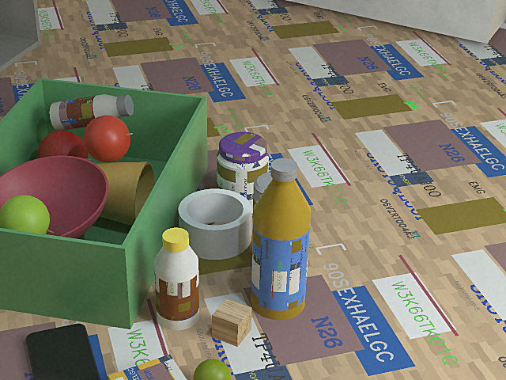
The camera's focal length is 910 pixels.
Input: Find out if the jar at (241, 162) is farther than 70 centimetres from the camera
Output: Yep.
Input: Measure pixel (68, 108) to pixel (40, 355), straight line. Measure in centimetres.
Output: 41
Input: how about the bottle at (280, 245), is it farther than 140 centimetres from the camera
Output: Nope.
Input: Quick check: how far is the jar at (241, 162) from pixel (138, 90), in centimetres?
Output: 22
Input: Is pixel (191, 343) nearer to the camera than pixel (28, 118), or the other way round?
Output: pixel (191, 343)
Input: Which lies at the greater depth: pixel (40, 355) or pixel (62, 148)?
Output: pixel (62, 148)
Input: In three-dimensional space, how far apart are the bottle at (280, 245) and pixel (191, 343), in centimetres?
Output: 16
